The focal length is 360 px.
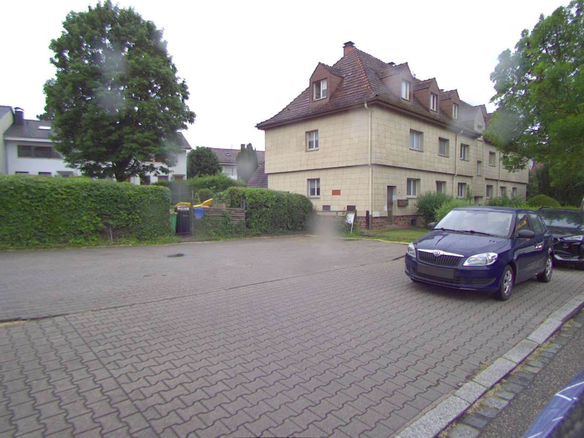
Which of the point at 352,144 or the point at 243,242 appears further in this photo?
the point at 352,144

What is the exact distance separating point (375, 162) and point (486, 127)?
16.5 feet

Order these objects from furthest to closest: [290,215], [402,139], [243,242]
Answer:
[402,139], [290,215], [243,242]

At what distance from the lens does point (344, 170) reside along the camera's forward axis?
19283 millimetres

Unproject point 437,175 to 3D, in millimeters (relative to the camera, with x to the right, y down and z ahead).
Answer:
(9036, -2592, 22992)

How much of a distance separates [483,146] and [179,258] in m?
26.5

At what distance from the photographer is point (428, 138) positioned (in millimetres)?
21639

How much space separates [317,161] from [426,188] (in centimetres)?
681

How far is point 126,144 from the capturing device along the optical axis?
2515cm

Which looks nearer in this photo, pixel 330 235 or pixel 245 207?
pixel 245 207

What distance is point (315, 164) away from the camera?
67.2ft

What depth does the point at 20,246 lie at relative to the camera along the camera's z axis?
9947mm

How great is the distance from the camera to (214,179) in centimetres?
2734

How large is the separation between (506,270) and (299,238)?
10.0 m

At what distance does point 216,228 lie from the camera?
48.1 feet

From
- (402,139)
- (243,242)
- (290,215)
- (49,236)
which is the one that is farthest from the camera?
(402,139)

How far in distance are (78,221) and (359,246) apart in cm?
924

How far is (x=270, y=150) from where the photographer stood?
23.1 meters

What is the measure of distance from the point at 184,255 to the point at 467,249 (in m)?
6.88

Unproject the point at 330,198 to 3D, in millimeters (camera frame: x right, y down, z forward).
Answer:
(2119, -1111, 19974)

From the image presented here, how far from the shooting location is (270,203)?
54.6 ft

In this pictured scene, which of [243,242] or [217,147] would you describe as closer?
[243,242]

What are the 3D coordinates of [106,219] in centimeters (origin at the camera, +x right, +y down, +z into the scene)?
(-617, 1, 1177)
